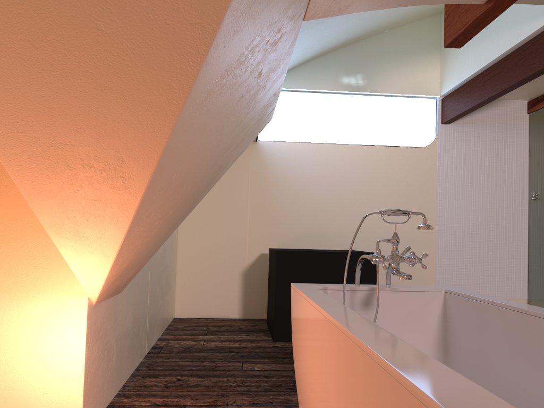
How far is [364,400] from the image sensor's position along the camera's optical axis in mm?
1000

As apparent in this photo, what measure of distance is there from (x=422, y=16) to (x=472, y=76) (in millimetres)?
1130

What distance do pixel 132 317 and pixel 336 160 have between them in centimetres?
304

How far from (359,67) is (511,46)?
1.69 metres

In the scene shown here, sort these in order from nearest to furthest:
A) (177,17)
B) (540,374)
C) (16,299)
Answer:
(177,17) → (540,374) → (16,299)

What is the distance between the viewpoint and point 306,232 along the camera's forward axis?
16.8ft

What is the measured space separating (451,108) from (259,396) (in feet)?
12.6

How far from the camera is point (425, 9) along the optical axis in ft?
16.8

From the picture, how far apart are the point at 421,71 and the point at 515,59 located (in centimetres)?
149

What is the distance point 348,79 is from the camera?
5.26 metres

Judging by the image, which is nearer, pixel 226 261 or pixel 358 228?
pixel 358 228

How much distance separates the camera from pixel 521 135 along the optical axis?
17.6 ft

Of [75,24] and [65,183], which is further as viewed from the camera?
[65,183]

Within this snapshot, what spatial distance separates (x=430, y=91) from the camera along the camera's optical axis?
5324 mm

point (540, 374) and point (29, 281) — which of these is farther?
point (29, 281)

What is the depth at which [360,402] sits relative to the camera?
1.03m

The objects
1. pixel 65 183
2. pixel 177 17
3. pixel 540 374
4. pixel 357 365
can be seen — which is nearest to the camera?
pixel 177 17

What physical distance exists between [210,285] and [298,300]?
310 cm

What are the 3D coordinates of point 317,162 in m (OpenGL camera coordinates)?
(0.50, 0.66, -5.16)

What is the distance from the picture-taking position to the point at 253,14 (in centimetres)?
101

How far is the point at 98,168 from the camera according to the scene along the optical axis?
1243 mm

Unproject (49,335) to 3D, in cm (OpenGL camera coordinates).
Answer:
(-94, -47, -198)

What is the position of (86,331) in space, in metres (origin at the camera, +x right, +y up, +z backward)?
(-0.79, -0.46, -2.00)
